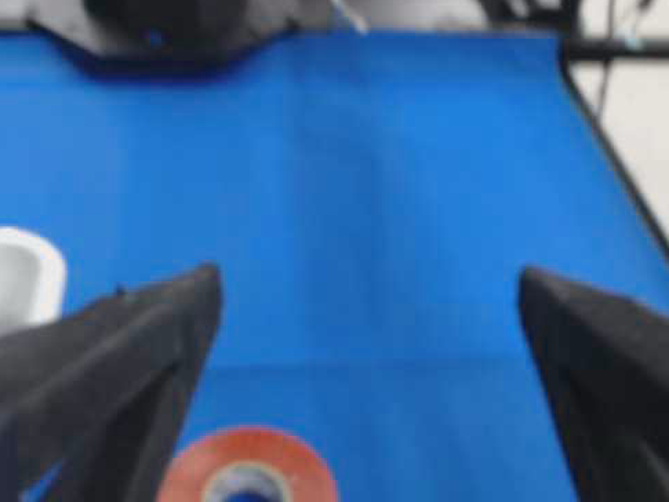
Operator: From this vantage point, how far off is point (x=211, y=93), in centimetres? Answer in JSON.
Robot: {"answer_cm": 63}
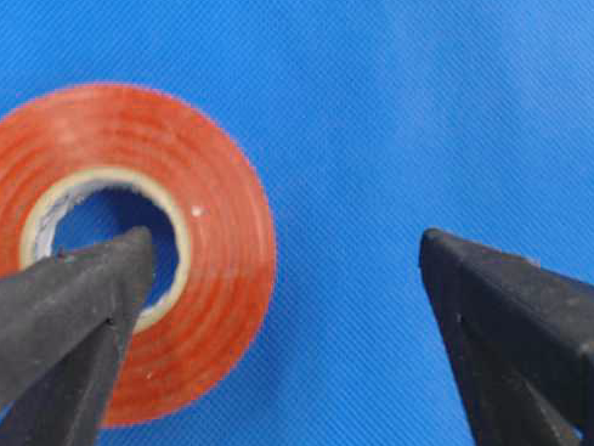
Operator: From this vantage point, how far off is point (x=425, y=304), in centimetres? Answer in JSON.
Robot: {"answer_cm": 20}
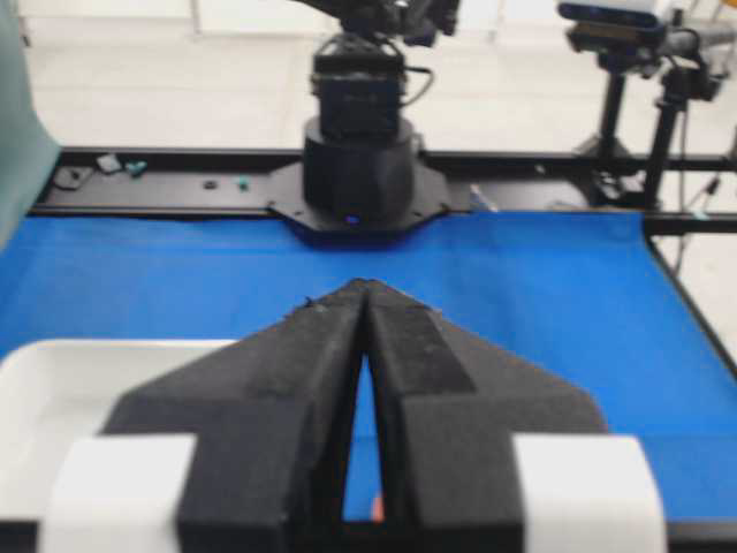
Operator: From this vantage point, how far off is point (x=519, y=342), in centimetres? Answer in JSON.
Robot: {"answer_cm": 64}
